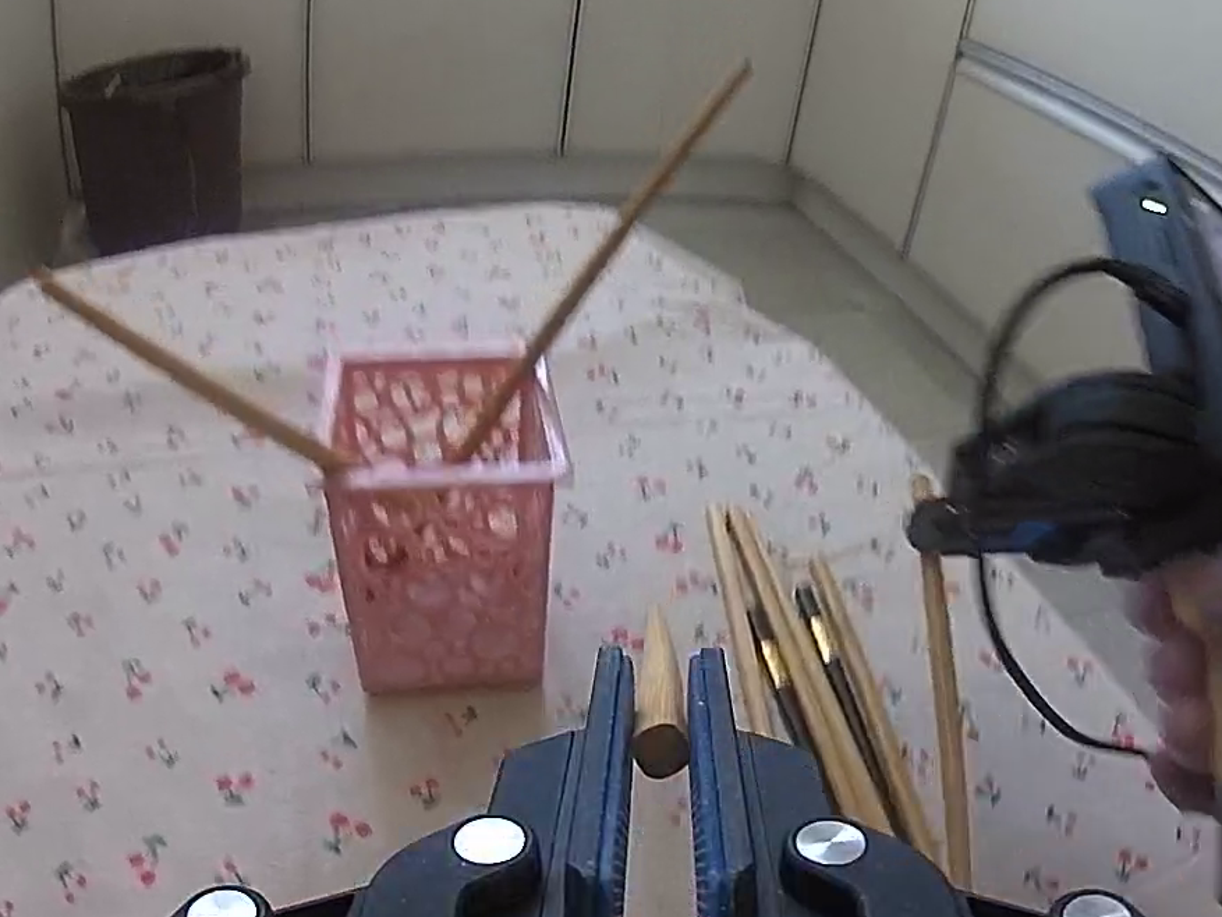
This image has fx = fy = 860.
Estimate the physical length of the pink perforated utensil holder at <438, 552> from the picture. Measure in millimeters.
122mm
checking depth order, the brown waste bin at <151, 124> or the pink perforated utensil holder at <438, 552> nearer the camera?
the pink perforated utensil holder
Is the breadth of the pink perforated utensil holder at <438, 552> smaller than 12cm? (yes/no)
yes
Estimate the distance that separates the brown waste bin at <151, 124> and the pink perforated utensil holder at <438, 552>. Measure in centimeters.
88.4cm
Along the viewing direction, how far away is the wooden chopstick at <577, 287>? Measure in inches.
11.0in
